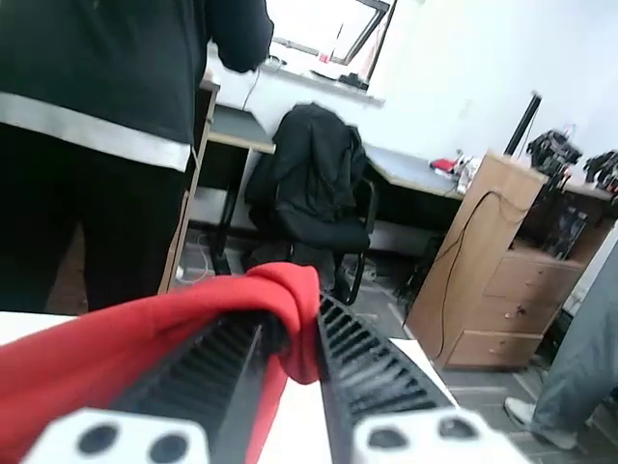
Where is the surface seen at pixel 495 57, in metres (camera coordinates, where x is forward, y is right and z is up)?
(2.334, 0.945, 0.932)

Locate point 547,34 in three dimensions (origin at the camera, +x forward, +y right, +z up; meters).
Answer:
(2.331, 1.225, 1.057)

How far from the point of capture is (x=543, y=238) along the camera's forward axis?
1.97m

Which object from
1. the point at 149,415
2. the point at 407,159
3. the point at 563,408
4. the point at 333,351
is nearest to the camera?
the point at 149,415

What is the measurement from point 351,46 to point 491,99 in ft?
2.88

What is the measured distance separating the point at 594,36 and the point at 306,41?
1605 mm

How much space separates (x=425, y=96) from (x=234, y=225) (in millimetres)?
1237

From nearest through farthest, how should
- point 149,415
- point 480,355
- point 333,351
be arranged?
point 149,415
point 333,351
point 480,355

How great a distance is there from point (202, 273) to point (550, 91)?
2.15 metres

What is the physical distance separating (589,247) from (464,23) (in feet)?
4.10

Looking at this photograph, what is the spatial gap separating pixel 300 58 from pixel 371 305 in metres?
1.25

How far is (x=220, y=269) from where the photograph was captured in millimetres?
2071

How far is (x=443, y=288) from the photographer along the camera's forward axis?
6.425ft

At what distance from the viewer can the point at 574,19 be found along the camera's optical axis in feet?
7.63

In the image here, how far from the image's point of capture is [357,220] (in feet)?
6.84

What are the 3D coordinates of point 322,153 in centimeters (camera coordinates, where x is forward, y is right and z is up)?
(196.1, 1.5, 35.7)

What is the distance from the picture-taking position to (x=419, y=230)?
2.56 metres

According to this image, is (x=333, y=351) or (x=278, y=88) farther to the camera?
(x=278, y=88)

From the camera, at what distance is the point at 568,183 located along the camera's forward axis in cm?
177.0

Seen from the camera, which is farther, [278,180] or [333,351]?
[278,180]

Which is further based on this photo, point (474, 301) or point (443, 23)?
point (443, 23)

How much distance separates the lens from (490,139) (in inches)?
99.86

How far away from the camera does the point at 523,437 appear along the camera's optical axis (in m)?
1.71
